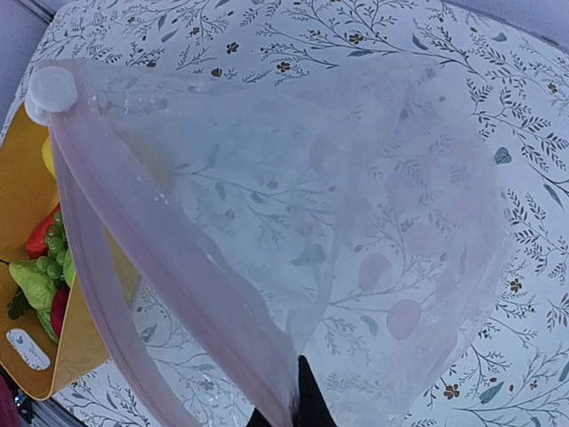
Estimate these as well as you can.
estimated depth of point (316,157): 11.0 in
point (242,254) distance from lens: 10.2 in
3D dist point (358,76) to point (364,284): 8.3 in
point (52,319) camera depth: 9.8 in
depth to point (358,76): 11.5 in
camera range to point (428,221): 10.3 in
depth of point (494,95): 10.5 in
